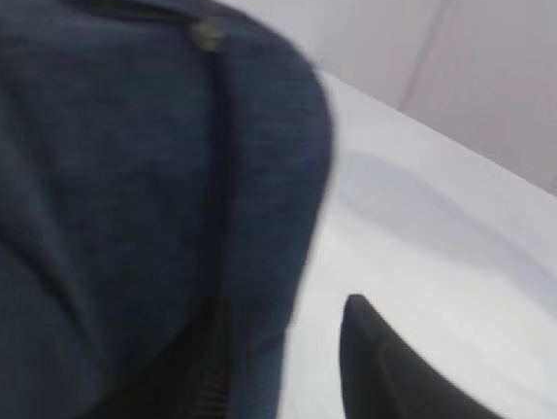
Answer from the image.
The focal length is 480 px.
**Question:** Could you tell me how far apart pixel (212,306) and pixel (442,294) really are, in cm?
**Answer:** About 28.3 cm apart.

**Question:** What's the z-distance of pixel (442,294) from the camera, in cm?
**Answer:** That's 35.3 cm.

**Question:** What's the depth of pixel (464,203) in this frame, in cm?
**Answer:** It's 49.4 cm away.

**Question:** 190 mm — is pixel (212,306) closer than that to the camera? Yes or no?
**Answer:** Yes

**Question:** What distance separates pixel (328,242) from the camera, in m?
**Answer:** Close to 0.357 m.

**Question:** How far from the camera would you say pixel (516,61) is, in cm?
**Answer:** Maybe 61.1 cm.

